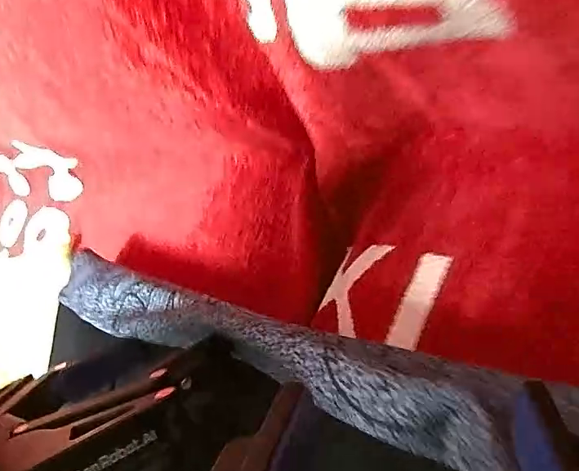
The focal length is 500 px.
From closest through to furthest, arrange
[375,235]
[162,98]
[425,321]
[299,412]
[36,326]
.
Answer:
1. [299,412]
2. [425,321]
3. [375,235]
4. [162,98]
5. [36,326]

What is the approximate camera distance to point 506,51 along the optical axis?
14.5 cm

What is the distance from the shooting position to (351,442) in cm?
17.4

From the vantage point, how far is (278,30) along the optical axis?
199mm

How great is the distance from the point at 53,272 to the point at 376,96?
34.5cm

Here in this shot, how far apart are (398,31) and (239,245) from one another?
0.163 meters

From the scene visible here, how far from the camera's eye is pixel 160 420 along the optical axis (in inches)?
6.83

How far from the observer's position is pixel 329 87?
0.696 feet

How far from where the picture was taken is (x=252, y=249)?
0.283 m

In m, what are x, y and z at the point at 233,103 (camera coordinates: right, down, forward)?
(-0.031, -0.067, 0.254)

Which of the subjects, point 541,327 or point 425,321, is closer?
point 541,327

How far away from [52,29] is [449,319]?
277 mm

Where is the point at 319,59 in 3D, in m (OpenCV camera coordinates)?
(0.010, -0.072, 0.198)

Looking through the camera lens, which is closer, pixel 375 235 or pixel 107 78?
pixel 375 235

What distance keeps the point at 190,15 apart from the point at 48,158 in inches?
12.54

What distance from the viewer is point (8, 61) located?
324 millimetres

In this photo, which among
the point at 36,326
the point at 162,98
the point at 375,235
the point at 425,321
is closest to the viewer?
the point at 425,321

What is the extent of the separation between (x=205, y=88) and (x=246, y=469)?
0.687 feet

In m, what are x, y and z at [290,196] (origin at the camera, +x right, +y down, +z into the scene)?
(0.000, -0.021, 0.277)

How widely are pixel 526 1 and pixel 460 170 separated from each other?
0.099 metres

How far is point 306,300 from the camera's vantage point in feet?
0.823

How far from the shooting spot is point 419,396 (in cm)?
14.4

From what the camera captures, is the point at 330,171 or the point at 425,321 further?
the point at 330,171
